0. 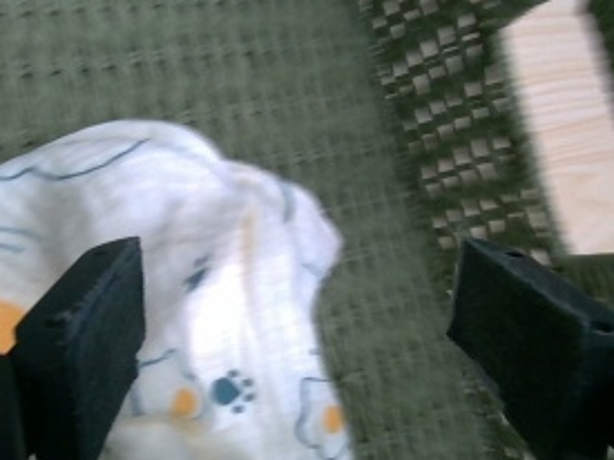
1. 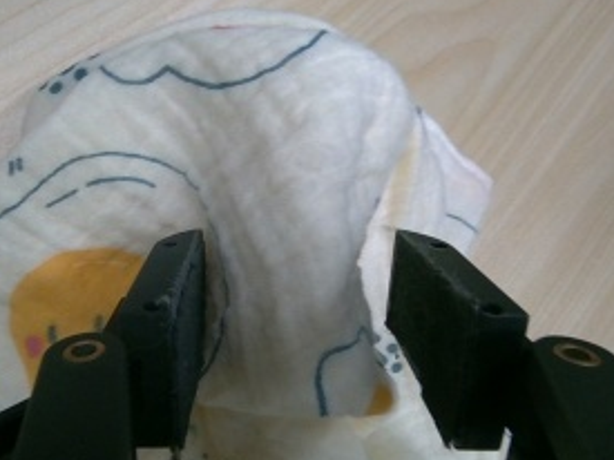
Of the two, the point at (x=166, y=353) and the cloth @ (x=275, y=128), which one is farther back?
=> The cloth @ (x=275, y=128).
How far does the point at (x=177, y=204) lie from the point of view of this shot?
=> 96 mm.
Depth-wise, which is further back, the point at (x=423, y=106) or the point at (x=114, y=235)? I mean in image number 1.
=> The point at (x=423, y=106).
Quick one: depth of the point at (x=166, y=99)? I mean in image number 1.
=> 97 mm.
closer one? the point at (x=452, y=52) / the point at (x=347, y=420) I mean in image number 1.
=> The point at (x=347, y=420).
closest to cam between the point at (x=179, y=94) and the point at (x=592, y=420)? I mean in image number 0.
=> The point at (x=592, y=420).
